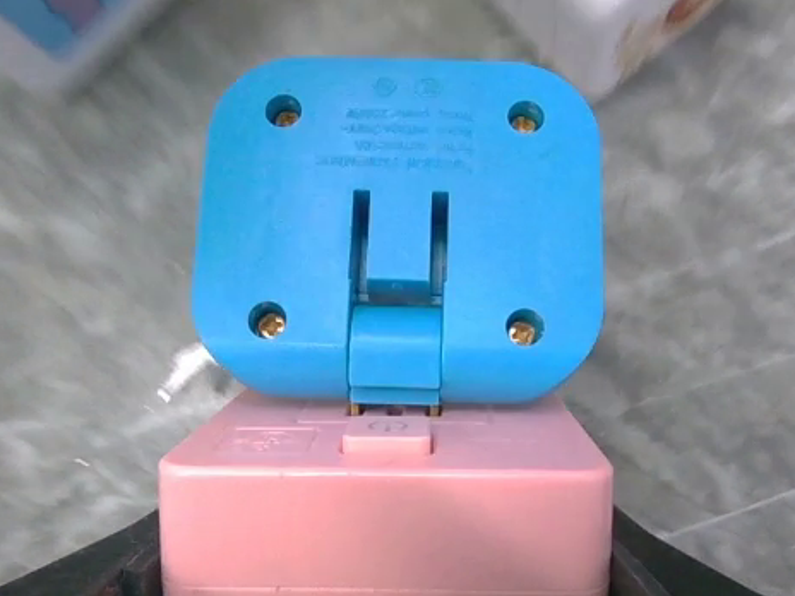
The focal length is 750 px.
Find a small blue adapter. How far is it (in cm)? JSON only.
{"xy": [396, 264], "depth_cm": 11.6}
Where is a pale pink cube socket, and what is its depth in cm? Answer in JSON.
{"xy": [386, 542], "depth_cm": 9.3}
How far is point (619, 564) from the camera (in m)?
0.097
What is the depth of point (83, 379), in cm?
24.6
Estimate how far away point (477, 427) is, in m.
0.112
